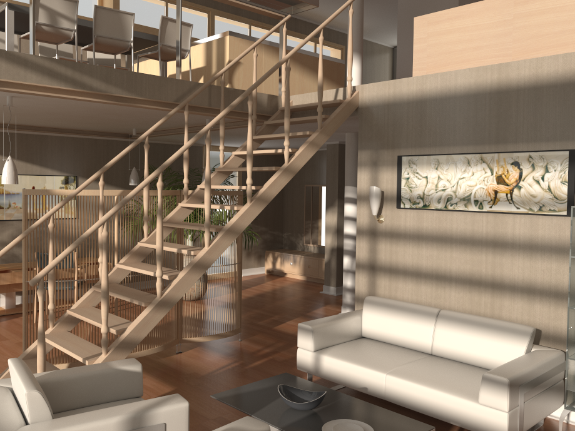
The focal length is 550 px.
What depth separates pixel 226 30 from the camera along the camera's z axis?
9.86m

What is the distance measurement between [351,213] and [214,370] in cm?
297

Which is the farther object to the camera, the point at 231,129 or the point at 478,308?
the point at 231,129

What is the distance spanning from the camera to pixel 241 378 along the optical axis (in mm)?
4891

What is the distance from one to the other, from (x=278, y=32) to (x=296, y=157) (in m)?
6.63

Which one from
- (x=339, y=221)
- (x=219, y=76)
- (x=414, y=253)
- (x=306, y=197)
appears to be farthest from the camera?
(x=306, y=197)

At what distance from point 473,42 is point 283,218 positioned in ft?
22.0

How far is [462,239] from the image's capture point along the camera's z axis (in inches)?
185

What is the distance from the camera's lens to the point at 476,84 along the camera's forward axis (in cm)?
457

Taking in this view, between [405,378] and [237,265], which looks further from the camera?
[237,265]

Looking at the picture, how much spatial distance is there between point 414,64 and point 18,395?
4217 millimetres

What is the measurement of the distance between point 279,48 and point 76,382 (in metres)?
4.28

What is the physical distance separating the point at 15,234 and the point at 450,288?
5847 mm

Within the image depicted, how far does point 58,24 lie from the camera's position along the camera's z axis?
5.33 m

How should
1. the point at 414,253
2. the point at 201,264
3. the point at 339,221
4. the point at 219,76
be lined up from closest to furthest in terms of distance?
the point at 201,264 → the point at 414,253 → the point at 219,76 → the point at 339,221

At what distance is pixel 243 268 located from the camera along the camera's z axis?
1045 cm

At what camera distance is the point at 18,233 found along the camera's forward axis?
7.60 meters

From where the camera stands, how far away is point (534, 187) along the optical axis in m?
4.25

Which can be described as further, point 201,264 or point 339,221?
point 339,221

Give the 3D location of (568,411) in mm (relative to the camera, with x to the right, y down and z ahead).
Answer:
(1766, 1231, 3533)

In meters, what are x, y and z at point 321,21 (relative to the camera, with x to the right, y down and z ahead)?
(0.70, -4.00, 11.39)

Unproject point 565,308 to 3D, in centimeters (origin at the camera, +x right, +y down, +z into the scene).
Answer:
(205, 69, 413)

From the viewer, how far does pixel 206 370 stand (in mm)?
5103
